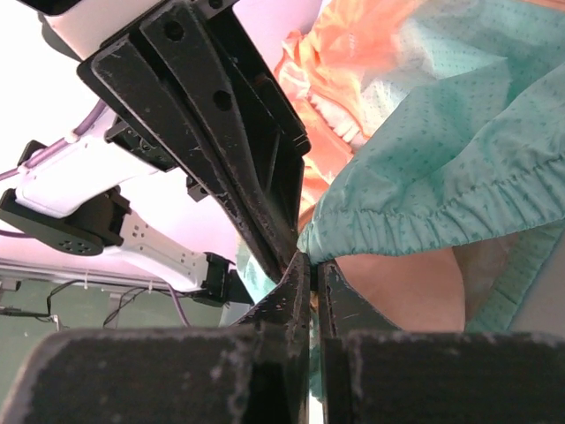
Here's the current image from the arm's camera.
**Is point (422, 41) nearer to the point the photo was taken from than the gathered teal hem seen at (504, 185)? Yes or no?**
No

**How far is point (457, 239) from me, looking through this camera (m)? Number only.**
0.153

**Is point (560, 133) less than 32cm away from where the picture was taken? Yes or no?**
Yes

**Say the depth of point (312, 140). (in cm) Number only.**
56.6

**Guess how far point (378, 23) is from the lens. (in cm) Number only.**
41.6

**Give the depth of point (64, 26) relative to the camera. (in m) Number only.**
0.165

